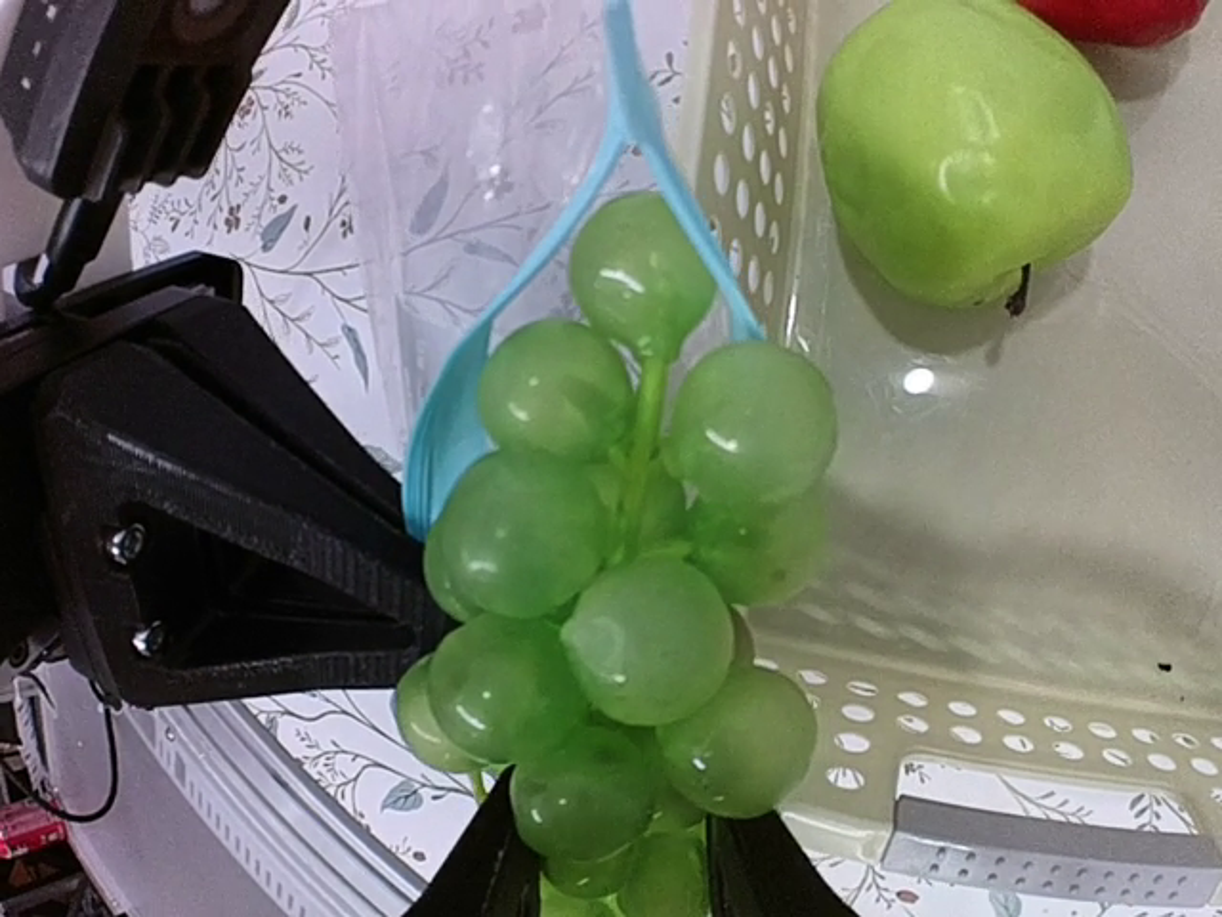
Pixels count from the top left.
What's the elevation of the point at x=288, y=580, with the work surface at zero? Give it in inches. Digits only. 5.0
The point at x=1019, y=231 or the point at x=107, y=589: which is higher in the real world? point at x=107, y=589
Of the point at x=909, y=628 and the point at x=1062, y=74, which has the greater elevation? point at x=1062, y=74
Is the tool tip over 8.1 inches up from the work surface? no
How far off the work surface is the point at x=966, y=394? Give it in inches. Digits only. 0.0
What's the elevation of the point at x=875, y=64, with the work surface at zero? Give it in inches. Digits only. 2.9
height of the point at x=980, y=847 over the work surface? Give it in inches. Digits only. 3.2
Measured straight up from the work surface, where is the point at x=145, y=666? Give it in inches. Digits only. 5.9
